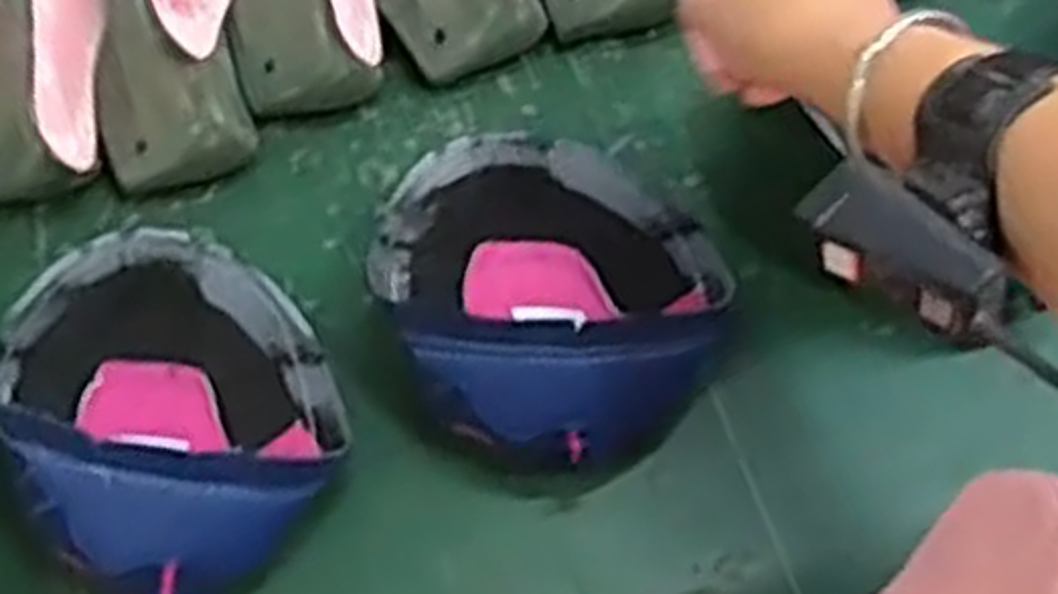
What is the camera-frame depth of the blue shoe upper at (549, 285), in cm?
70.5
